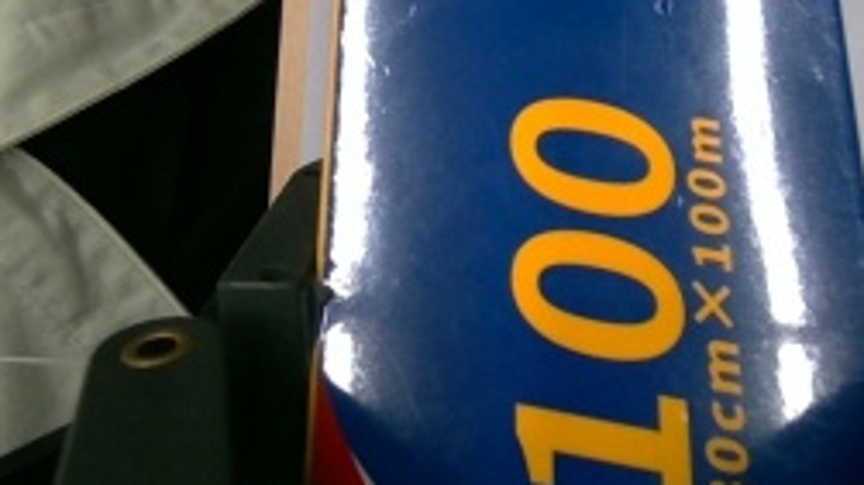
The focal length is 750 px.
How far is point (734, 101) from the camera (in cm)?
8.3
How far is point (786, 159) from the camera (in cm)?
8.1
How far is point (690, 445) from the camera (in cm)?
7.2
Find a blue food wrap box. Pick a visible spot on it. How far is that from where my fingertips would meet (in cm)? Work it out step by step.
Where the fingertips would meet: pixel (553, 191), depth ≈ 11.2 cm
Blue food wrap box: pixel (590, 80), depth ≈ 8.6 cm
Forward = object depth - fingertip depth = 8.6 - 11.2 = -2.6 cm
Right of the fingertips ≈ 0.2 cm
Down from the fingertips ≈ -1.4 cm
Total distance = √(forward² + right² + down²) = √((-2.6)² + 0.2² + (-1.4)²) = 3.0 cm
